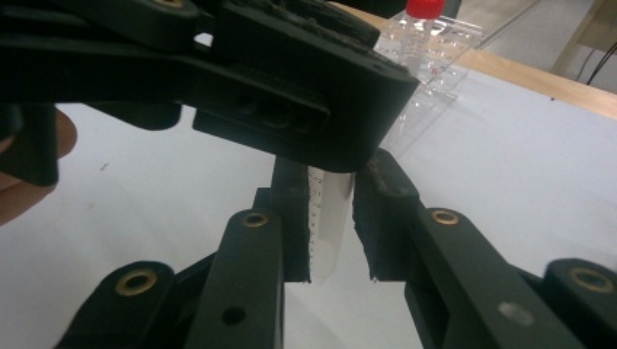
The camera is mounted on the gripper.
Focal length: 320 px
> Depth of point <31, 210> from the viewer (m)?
I'd estimate 0.235 meters.
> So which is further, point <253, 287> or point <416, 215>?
Point <416, 215>.
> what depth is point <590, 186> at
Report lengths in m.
I'd estimate 0.252 meters.
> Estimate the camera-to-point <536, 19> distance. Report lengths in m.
Estimated at 2.149 meters.
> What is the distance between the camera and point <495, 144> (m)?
Maybe 0.285 meters.
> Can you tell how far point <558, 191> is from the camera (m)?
Looks like 0.249 meters.
